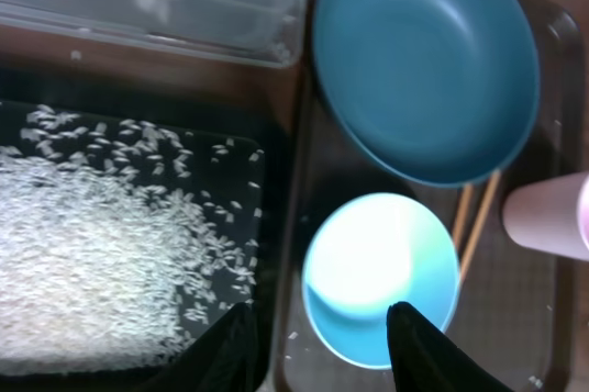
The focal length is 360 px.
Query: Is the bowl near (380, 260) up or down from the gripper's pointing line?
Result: You'd move down.
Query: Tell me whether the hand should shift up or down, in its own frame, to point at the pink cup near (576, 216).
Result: The gripper should go down.
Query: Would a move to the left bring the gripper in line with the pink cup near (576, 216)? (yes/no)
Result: no
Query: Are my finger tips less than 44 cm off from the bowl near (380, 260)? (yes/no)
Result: yes
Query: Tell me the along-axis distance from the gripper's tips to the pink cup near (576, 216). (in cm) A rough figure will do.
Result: Roughly 15 cm ahead of the tips.
